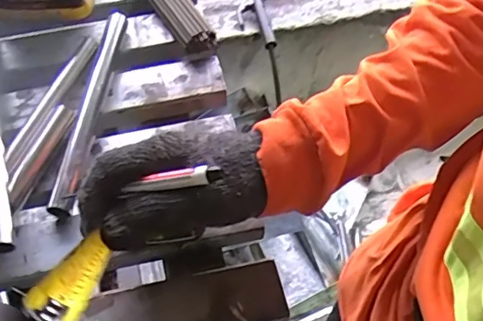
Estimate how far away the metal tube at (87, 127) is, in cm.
50.1
